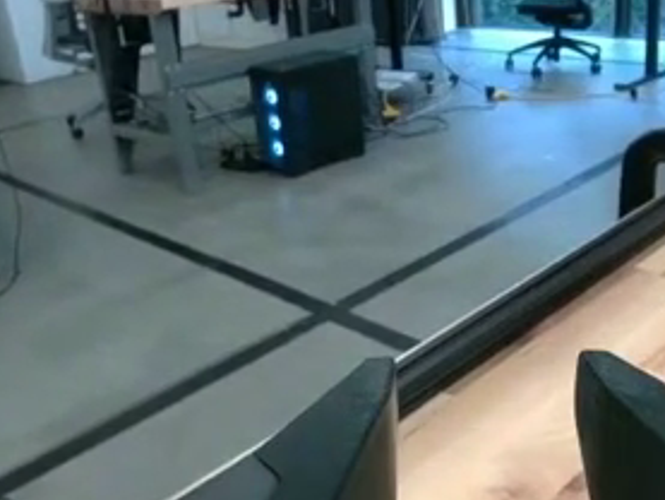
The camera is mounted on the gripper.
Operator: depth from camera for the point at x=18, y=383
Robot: About 2.16 metres.
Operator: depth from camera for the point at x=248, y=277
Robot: About 2.63 metres.
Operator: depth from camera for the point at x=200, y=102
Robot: About 3.80 metres.
